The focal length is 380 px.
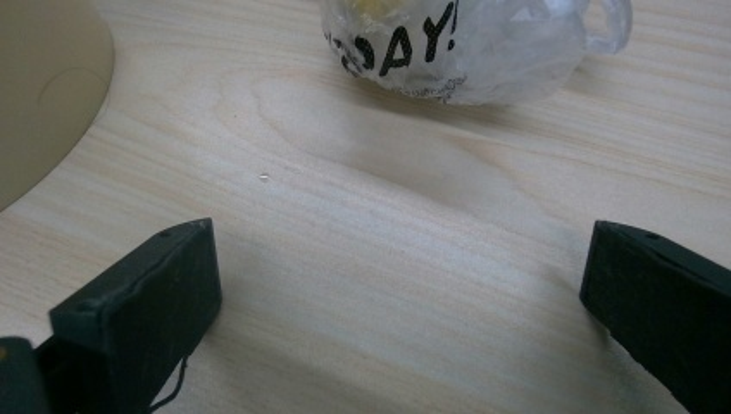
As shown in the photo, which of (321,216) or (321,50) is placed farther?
(321,50)

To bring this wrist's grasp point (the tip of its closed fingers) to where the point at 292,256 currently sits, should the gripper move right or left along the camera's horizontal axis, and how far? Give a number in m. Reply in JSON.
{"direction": "left", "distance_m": 0.028}

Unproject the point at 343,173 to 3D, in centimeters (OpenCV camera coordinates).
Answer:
(-0.6, -1.0, 11.3)

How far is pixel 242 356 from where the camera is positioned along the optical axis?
3.53 inches

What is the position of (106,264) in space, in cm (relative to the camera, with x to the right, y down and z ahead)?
(-7.0, 1.5, 10.0)

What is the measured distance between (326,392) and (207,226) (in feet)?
0.152

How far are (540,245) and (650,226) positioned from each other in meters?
0.033

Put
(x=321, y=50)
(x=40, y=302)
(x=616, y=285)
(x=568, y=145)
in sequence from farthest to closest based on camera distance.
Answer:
(x=321, y=50) → (x=568, y=145) → (x=40, y=302) → (x=616, y=285)

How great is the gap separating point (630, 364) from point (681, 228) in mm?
44

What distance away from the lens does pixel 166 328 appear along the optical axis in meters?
0.064

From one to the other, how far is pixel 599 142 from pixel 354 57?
0.269 ft

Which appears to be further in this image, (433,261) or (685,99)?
(685,99)

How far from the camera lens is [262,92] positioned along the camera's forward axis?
129mm

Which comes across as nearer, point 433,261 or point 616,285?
point 616,285

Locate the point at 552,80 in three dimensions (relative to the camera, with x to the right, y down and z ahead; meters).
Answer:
(0.047, -0.032, 0.093)

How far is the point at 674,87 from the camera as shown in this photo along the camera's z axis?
0.129m

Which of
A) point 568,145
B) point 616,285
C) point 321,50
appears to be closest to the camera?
point 616,285

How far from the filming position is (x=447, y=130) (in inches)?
4.76

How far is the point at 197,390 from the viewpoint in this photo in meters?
0.086

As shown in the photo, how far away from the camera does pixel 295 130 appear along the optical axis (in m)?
0.121

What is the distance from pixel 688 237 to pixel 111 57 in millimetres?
195

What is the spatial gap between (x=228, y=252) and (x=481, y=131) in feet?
0.280

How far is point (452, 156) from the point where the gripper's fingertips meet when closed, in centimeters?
3.1

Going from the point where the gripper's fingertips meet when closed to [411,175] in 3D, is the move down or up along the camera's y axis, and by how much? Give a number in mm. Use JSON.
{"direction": "up", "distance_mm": 18}

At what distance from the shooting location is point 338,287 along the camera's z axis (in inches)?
3.84

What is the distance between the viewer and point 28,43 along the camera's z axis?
0.328 feet

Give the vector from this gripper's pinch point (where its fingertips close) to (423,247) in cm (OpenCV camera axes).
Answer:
(0.7, 0.3, -1.0)
